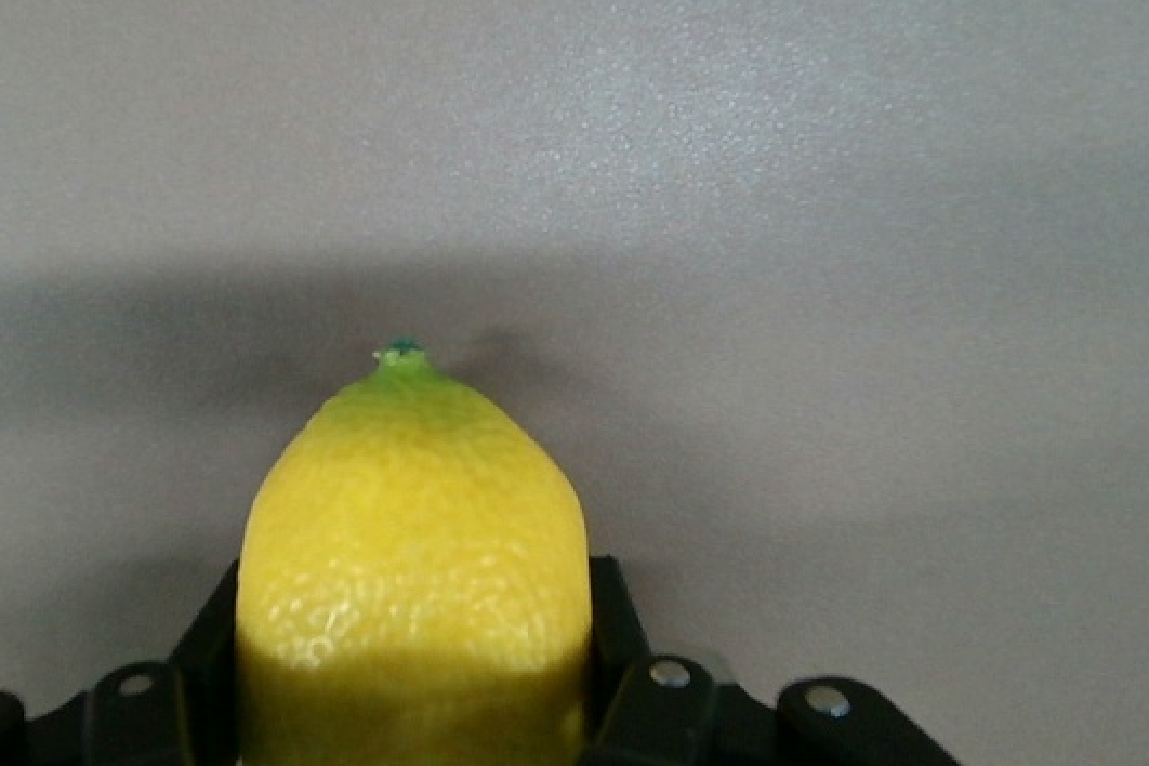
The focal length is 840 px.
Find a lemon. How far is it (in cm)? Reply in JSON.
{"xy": [416, 596], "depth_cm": 11.4}
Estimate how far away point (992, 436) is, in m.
0.164
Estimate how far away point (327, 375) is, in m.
0.166
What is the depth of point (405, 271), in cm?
16.4
